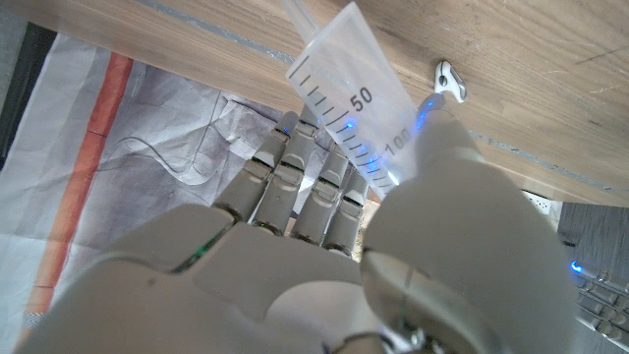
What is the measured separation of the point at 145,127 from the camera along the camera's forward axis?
50.2cm

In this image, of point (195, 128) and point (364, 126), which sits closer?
point (364, 126)

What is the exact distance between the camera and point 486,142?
415 mm

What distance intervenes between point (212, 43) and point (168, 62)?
0.194m

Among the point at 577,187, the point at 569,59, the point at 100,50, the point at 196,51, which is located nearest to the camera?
the point at 569,59

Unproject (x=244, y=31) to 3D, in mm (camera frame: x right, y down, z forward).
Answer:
(-95, -180, 281)

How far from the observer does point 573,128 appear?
0.299m

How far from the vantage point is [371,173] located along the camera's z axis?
0.122 meters

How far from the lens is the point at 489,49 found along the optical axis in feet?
0.684

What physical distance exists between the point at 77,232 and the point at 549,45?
794 mm

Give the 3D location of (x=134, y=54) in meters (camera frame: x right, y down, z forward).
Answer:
(-0.381, -0.249, 0.455)

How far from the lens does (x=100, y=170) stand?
1.578 ft

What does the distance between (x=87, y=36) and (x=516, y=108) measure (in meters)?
0.740

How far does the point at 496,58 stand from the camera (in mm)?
217

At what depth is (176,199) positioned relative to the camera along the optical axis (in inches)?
20.14

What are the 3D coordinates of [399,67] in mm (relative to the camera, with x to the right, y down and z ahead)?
(99, -132, 268)

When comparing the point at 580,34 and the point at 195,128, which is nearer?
the point at 580,34

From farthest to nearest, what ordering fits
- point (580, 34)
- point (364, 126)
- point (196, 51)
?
point (196, 51)
point (580, 34)
point (364, 126)

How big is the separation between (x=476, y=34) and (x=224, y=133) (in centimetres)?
50.5

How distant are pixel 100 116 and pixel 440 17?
0.649 meters

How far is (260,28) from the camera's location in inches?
10.48

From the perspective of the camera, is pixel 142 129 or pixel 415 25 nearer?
pixel 415 25

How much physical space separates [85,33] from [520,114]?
2.468 feet
